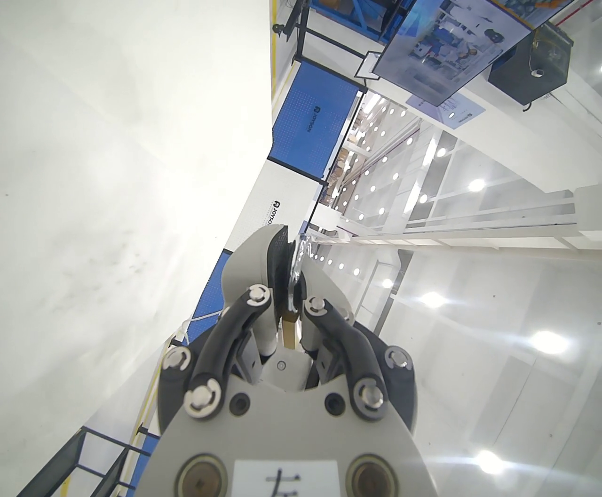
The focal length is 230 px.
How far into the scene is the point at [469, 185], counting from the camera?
13.8 feet
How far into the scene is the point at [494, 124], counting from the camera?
9.0 feet
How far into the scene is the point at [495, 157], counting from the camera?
10.6 feet
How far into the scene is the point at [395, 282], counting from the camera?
17.7 feet
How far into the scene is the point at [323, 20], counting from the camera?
8.1 feet
